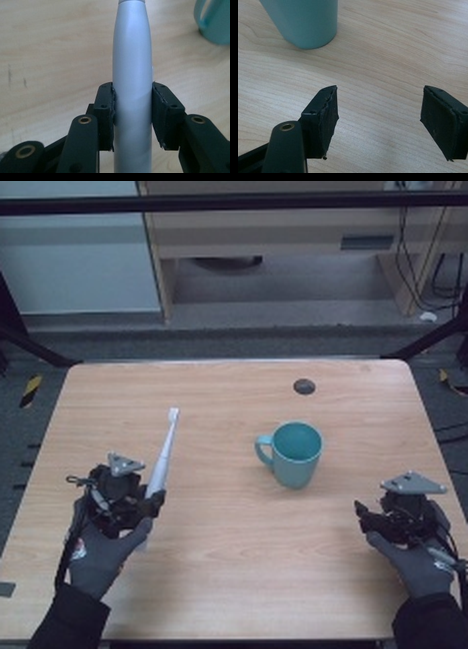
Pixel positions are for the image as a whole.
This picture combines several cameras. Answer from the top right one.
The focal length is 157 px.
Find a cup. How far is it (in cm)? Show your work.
Pixel: (304, 22)
Edge pixels: (274, 24), (336, 24)
Size in the image = 336 − 274 = 62 px
Physical size ≈ 6.8 cm
Distance = focal length × physical size / size in the image = 157 × 6.8 / 62 = 17.2 cm
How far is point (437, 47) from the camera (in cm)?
21.1
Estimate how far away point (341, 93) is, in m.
0.164
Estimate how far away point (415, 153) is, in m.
0.139
